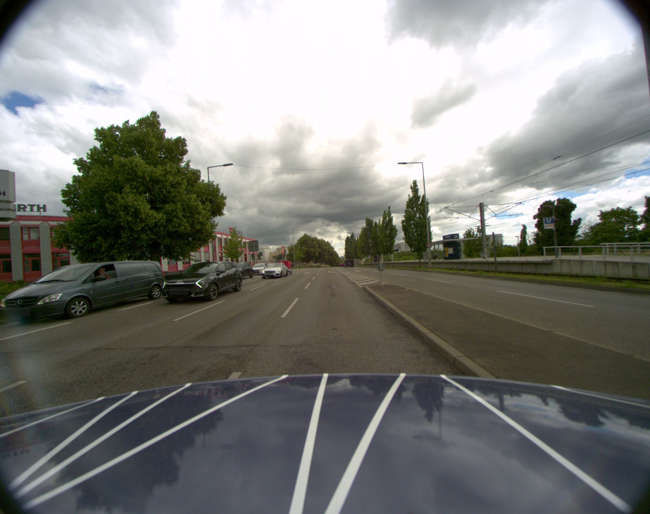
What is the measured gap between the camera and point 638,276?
12.4m

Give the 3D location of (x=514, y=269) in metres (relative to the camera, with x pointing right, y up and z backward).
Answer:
(16.53, -0.90, -20.08)

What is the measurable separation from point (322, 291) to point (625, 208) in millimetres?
81330

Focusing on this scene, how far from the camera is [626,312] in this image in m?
5.94

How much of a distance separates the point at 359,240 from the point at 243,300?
168 ft

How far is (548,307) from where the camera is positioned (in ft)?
22.1

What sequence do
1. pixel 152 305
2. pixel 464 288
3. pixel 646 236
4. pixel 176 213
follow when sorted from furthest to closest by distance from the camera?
pixel 646 236 > pixel 176 213 > pixel 464 288 > pixel 152 305

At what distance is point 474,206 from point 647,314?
2311cm

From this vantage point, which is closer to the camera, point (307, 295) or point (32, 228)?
point (307, 295)

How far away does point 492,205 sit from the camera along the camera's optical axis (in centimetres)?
2574

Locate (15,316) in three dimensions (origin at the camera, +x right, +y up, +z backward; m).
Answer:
(-8.90, -1.63, -6.53)

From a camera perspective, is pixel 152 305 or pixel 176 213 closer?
pixel 152 305

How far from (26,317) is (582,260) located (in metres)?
27.2

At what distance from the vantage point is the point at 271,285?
15.2 m

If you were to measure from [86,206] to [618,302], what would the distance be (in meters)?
25.8

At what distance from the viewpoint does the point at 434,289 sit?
11.1 meters

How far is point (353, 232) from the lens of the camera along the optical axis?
76.4m

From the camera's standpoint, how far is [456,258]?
3114 cm

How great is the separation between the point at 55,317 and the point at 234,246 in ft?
76.2

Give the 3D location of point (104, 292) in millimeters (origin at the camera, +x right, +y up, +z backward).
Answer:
(-7974, -1192, -8199)

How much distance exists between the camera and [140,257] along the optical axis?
16.0m

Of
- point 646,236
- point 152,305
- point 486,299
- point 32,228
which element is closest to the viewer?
point 486,299

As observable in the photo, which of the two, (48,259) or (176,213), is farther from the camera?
(48,259)
